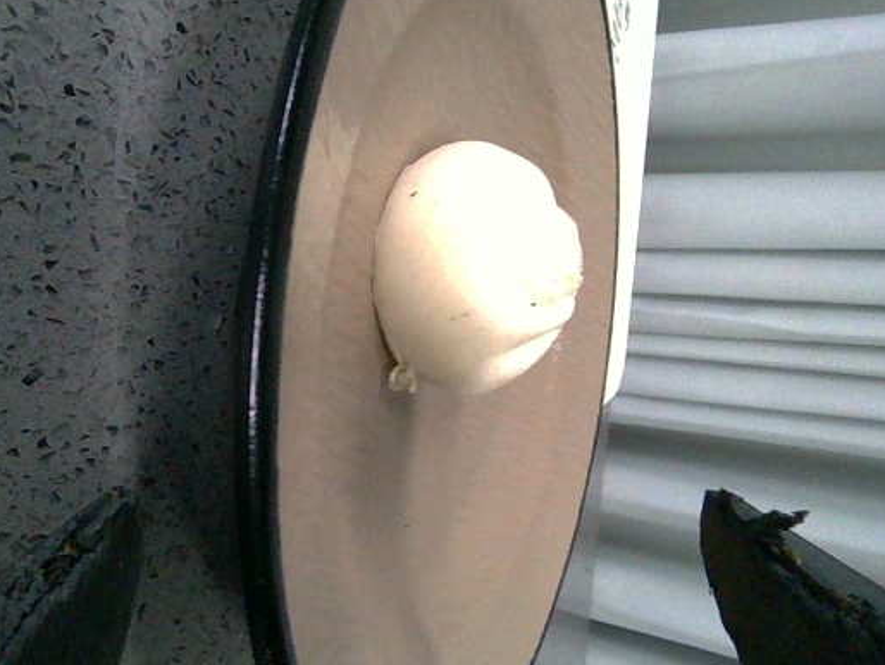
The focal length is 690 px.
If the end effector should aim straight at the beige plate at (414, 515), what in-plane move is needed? 9 millimeters to the right and 61 millimeters down
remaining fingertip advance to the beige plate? 63 millimeters
